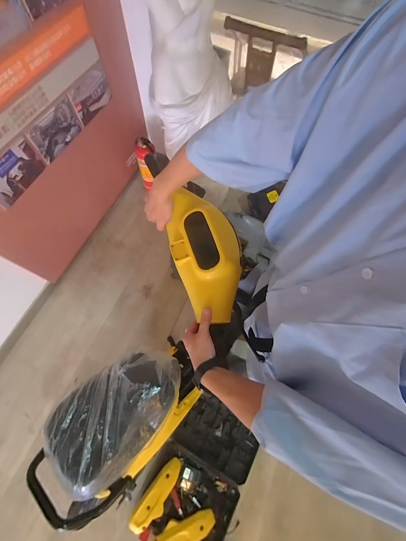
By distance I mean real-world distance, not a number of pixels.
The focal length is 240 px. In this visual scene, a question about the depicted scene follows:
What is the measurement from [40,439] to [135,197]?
1522mm

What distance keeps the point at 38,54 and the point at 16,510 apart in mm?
1932

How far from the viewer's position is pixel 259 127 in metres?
0.338

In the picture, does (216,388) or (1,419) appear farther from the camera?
(1,419)

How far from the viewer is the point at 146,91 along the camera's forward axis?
4.474 feet

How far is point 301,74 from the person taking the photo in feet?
0.914

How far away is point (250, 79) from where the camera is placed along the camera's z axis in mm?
1545

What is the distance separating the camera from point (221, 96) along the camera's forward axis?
1108mm

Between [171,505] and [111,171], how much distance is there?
200.2 centimetres

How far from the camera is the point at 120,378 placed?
701 mm

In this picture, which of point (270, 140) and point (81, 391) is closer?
point (270, 140)

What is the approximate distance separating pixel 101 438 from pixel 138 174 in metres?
1.629

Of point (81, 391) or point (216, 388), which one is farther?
point (81, 391)

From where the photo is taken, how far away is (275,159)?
35.4cm

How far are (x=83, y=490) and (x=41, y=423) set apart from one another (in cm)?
89.5

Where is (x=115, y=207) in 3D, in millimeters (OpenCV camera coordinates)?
(-624, -455, 1672)

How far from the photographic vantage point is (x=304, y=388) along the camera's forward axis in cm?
37.9

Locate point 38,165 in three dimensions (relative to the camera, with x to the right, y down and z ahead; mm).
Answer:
(-714, -459, 1005)

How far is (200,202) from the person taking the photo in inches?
22.94

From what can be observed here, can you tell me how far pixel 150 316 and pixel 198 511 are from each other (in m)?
0.930

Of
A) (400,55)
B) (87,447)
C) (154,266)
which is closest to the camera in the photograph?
(400,55)

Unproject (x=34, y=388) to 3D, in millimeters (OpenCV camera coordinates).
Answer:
(-918, 635, 1324)

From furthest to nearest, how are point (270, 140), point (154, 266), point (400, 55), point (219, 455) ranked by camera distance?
point (154, 266), point (219, 455), point (270, 140), point (400, 55)
